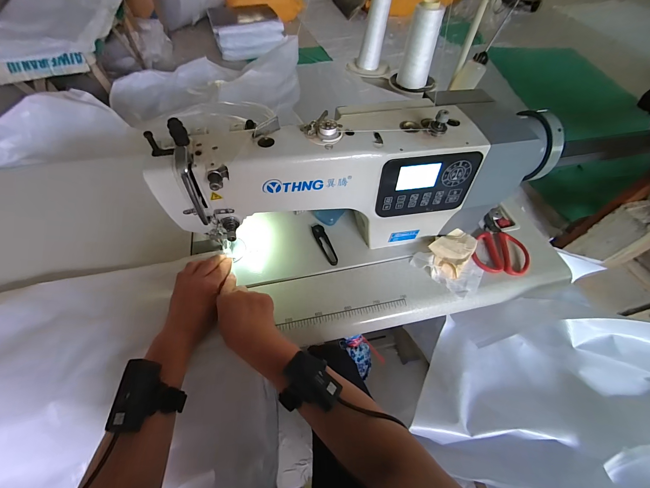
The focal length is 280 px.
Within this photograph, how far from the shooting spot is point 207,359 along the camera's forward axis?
1.386 ft

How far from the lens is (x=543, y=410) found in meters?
0.606

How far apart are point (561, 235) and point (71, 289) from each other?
6.148 ft

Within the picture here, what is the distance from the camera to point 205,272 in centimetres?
46.0

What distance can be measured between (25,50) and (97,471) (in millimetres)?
2079

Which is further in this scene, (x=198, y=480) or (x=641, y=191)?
(x=641, y=191)

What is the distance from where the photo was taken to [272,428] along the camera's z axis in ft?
1.372

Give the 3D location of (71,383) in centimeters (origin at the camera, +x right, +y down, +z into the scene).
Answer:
(-35.9, 19.8, 39.7)

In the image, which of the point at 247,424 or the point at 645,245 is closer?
the point at 247,424

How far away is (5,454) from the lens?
381mm

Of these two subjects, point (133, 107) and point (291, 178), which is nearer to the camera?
point (291, 178)

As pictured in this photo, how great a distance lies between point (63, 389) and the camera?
39.3 cm

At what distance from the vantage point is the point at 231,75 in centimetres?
193.8

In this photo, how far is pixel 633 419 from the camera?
0.510 meters

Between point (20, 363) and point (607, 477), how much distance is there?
0.929 meters

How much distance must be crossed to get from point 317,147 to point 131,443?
40.2 centimetres

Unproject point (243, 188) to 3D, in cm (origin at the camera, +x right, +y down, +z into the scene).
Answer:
(-10.9, -7.4, 37.5)

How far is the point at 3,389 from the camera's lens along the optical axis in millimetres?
377

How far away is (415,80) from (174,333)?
75.9 centimetres

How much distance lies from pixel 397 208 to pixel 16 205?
2.593ft

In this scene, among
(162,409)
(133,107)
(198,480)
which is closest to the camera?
(162,409)

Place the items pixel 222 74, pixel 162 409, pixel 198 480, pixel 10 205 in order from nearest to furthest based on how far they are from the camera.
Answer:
pixel 162 409, pixel 198 480, pixel 10 205, pixel 222 74

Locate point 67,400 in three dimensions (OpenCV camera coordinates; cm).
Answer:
(-36.0, 21.9, 39.3)
